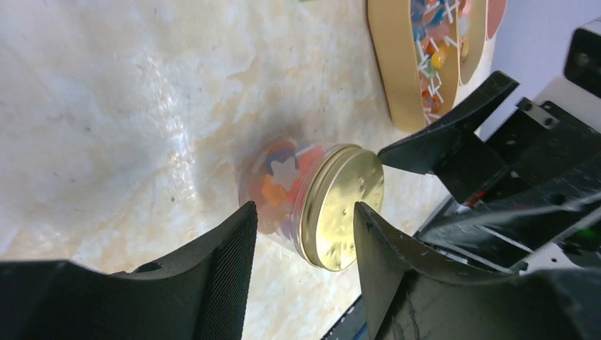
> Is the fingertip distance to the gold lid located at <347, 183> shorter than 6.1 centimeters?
yes
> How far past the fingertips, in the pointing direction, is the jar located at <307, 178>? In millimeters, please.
28
